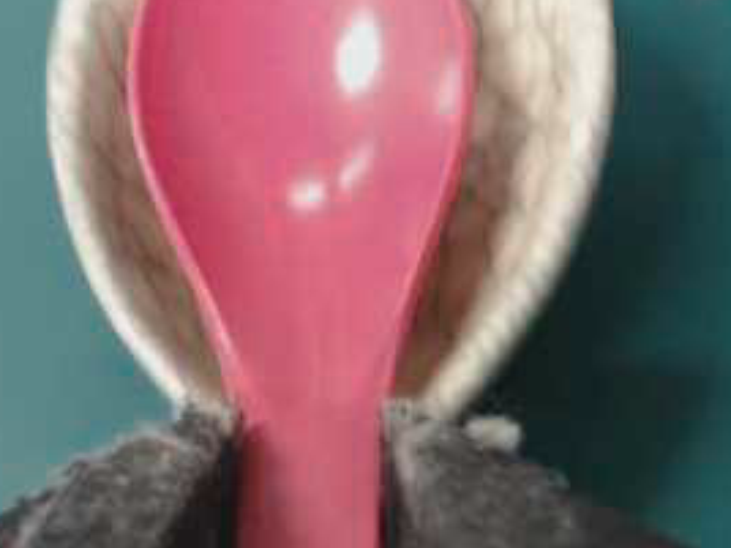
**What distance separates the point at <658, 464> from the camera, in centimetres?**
19.9 cm

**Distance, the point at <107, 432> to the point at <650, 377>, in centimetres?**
6.4 cm

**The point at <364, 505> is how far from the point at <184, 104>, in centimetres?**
6.1 cm

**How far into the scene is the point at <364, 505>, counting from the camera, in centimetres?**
14.4 cm

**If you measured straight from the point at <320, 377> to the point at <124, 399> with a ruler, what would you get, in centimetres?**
6.0 cm

